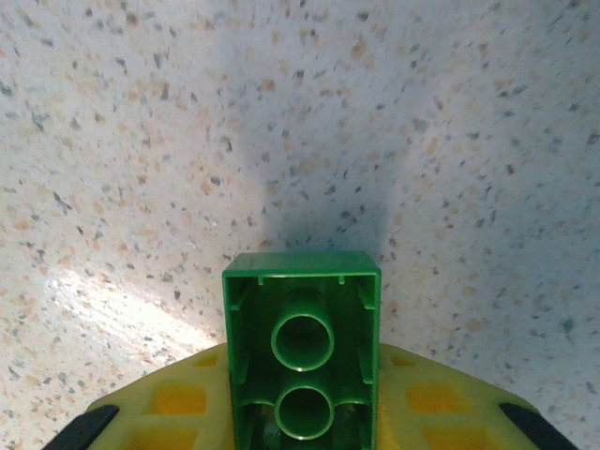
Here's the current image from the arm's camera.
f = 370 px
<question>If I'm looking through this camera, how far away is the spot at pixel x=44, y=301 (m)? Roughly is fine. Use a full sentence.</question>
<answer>From where the picture was taken, the spot at pixel x=44, y=301 is about 0.11 meters away.</answer>
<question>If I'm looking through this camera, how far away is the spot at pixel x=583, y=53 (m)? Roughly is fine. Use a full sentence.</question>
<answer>From where the picture was taken, the spot at pixel x=583, y=53 is about 0.10 meters away.</answer>
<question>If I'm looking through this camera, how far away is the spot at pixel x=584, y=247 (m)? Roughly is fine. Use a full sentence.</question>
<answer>From where the picture was taken, the spot at pixel x=584, y=247 is about 0.10 meters away.</answer>
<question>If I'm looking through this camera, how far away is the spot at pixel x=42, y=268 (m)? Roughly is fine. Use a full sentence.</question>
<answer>From where the picture was taken, the spot at pixel x=42, y=268 is about 0.11 meters away.</answer>
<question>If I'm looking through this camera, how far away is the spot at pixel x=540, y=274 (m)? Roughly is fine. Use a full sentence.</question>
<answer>From where the picture was taken, the spot at pixel x=540, y=274 is about 0.10 meters away.</answer>
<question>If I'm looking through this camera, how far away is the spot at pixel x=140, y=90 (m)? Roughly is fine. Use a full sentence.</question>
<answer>From where the picture was taken, the spot at pixel x=140, y=90 is about 0.10 meters away.</answer>
